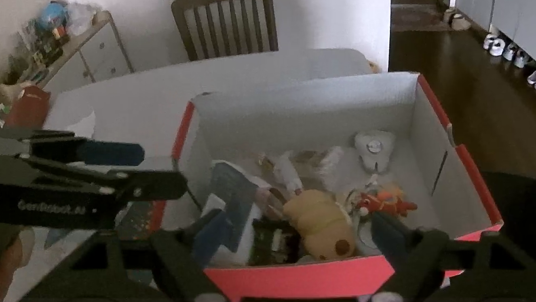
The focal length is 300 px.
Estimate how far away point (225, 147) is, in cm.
39.4
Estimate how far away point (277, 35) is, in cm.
120.8
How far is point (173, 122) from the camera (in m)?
0.50
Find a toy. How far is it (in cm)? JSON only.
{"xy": [323, 226], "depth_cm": 24.9}
